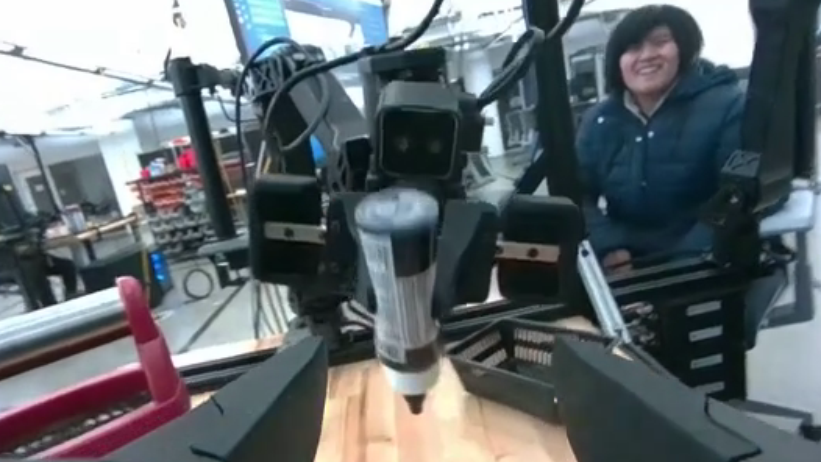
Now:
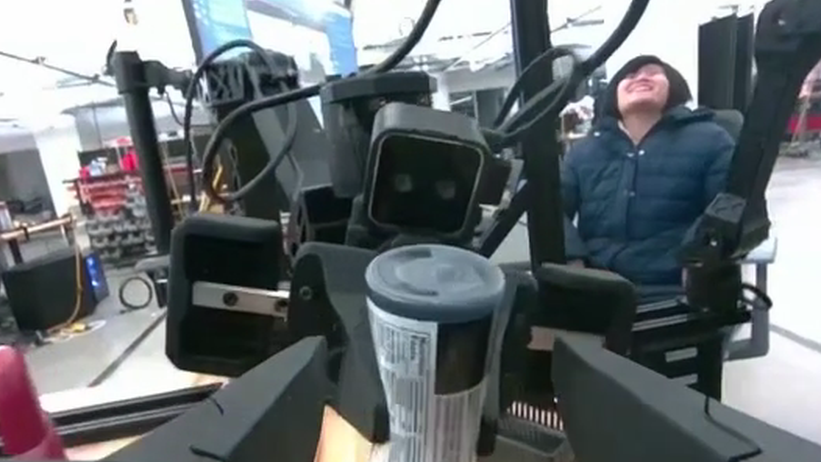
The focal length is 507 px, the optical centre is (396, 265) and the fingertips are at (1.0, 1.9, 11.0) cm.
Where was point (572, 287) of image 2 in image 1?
[529, 212]
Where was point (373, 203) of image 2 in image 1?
[383, 158]
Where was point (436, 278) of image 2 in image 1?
[396, 204]
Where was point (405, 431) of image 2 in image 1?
[383, 303]
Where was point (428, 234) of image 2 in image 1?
[423, 178]
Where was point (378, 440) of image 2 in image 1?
[372, 311]
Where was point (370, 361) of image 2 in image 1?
[365, 265]
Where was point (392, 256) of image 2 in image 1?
[372, 195]
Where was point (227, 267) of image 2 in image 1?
[285, 211]
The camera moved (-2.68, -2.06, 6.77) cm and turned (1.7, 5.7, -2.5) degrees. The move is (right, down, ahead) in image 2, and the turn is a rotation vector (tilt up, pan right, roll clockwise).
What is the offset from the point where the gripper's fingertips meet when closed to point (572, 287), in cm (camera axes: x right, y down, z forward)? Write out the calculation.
Same point in image 1: (529, 212)
Lens distortion: small
Corrected for the turn = (529, 212) rotated by (-1.7, -5.7, 2.5) degrees = (478, 233)
Parallax in x = 478 - 572 = -94 px
Pixels from centre = 478 - 396 = 82 px
Depth = (focal length × move right - pixels from centre × move ahead) / parallax = (507 × (-2.68) - 82 × 6.77) / (-94) = (-1358.76 - 555.14) / (-94) = -1913.9 / (-94) = 20.4 cm
Right of the camera = (x - centre x) × depth / focal length = (572 - 396) × 20.4 / 507 = 7.1 cm
Down from the camera = (y - centre y) × depth / focal length = (287 - 265) × 20.4 / 507 = 0.9 cm
Offset = (right, down, depth) - fingertips = (7.1, 0.9, 20.4) - (1.0, 1.9, 11.0) = (6.1, -1.0, 9.4) cm
Between the fingers? no
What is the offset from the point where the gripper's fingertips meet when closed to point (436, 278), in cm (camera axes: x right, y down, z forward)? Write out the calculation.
Same point in image 1: (396, 204)
Lens distortion: small
Corrected for the turn = (396, 204) rotated by (-1.7, -5.7, 2.5) degrees = (348, 218)
Parallax in x = 348 - 436 = -88 px
Pixels from centre = 348 - 396 = -48 px
Depth = (focal length × move right - pixels from centre × move ahead) / parallax = (507 × (-2.68) - (-48) × 6.77) / (-88) = (-1358.76 - (-324.96)) / (-88) = -1033.8 / (-88) = 11.7 cm
Right of the camera = (x - centre x) × depth / focal length = (436 - 396) × 11.7 / 507 = 0.9 cm
Down from the camera = (y - centre y) × depth / focal length = (278 - 265) × 11.7 / 507 = 0.3 cm
Offset = (right, down, depth) - fingertips = (0.9, 0.3, 11.7) - (1.0, 1.9, 11.0) = (-0.1, -1.6, 0.7) cm
Between the fingers? maybe
